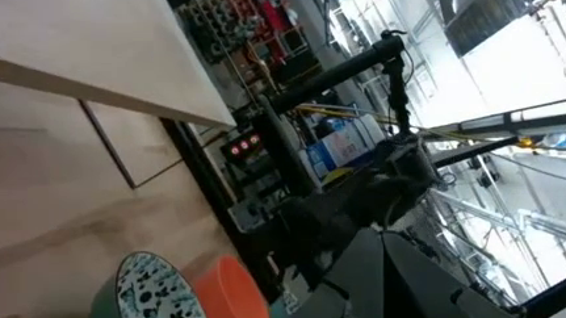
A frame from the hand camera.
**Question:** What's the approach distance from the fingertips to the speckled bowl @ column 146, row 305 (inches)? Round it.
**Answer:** 9 in.

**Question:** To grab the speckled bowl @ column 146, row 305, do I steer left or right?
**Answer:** Left.

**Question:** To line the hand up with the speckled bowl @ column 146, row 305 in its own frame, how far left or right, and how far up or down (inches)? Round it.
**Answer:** Left: 7 in / down: 7 in.

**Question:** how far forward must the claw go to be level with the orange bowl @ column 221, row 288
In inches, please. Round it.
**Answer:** 13 in.

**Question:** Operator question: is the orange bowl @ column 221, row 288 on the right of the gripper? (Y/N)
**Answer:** N.

